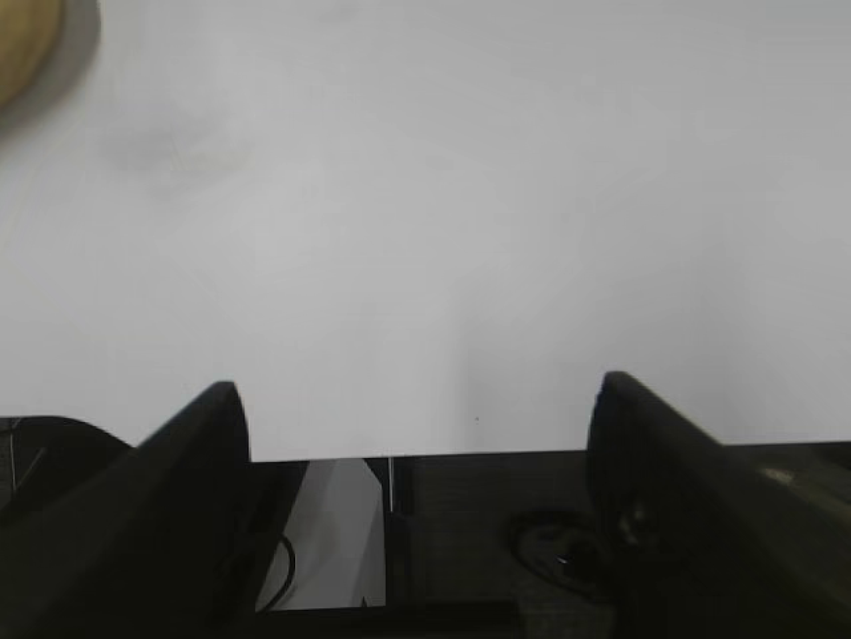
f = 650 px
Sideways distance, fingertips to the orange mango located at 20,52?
Roughly 14.5 centimetres left.

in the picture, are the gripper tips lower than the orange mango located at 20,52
Yes.

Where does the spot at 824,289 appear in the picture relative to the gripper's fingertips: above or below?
In the picture, the spot at 824,289 is above the gripper's fingertips.

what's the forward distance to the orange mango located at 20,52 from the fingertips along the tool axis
16.2 centimetres from the fingertips.

